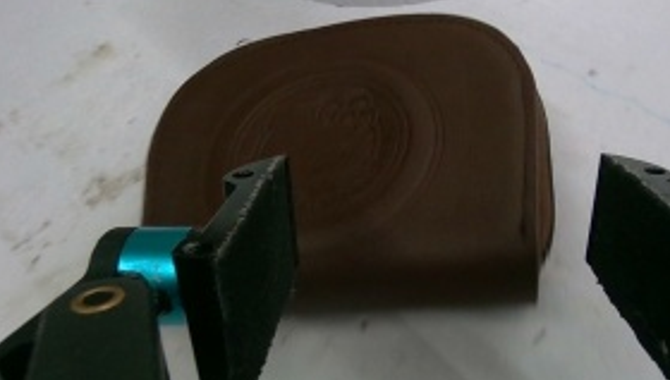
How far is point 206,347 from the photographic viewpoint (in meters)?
0.073

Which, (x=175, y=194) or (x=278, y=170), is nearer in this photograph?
(x=278, y=170)

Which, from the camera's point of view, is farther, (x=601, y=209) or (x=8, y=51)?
(x=8, y=51)

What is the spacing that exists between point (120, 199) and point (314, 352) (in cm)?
9.1

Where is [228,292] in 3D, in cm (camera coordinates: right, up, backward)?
(-1.4, -1.4, -7.3)

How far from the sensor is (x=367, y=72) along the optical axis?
14.3cm

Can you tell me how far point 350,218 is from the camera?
4.71 inches

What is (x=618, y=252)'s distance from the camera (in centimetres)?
8.8

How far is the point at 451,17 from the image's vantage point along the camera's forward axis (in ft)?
0.481

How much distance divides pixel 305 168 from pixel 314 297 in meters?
0.032

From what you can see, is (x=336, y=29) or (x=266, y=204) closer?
(x=266, y=204)

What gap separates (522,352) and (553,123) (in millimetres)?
71

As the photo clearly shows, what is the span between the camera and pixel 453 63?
0.136 m

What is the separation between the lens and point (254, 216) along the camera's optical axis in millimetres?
84

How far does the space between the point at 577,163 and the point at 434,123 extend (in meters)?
0.047

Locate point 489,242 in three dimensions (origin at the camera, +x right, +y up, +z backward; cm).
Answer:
(3.3, -1.1, -10.8)

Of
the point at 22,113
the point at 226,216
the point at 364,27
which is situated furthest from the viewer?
the point at 22,113

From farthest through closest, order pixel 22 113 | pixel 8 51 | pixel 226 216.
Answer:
pixel 8 51, pixel 22 113, pixel 226 216

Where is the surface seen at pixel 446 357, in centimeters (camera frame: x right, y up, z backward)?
(2.7, -4.1, -12.3)

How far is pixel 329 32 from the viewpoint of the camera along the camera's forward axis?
157mm

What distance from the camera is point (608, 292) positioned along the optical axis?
9.1 cm

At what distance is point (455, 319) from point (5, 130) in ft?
0.627
